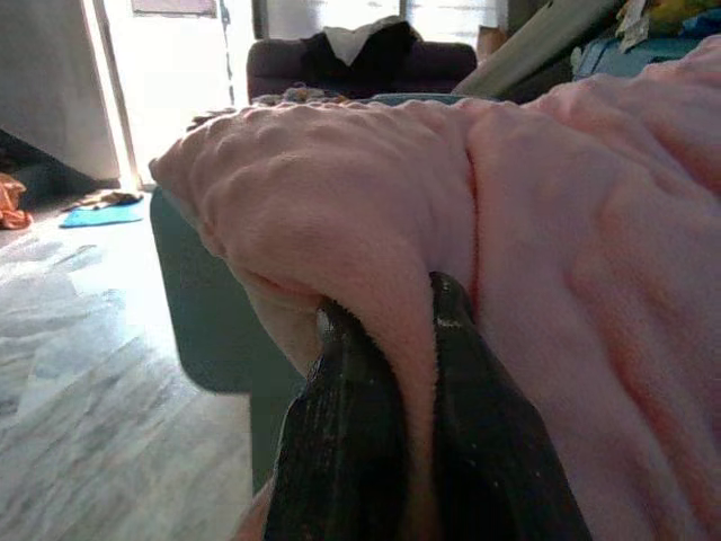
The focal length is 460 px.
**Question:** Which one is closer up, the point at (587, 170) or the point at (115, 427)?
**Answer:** The point at (587, 170)

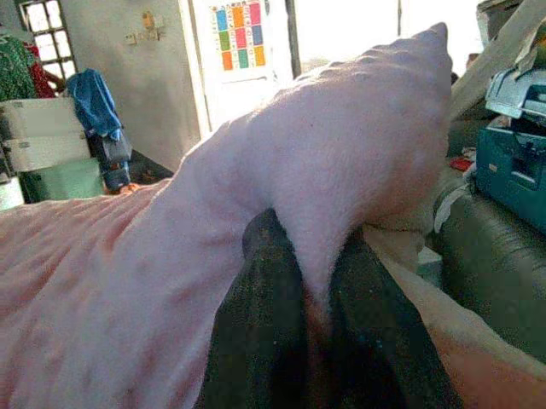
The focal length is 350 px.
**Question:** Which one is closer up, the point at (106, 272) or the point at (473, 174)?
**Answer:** The point at (106, 272)

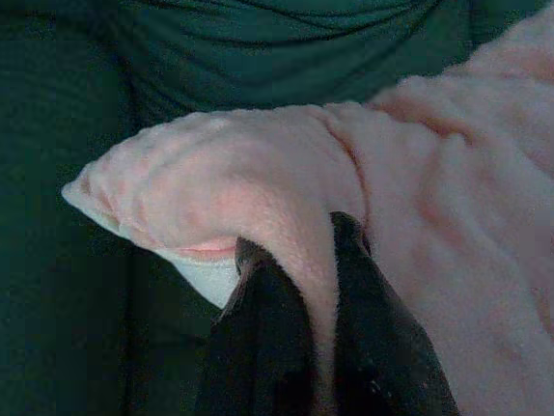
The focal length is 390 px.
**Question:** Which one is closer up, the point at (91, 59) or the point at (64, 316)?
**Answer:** The point at (64, 316)

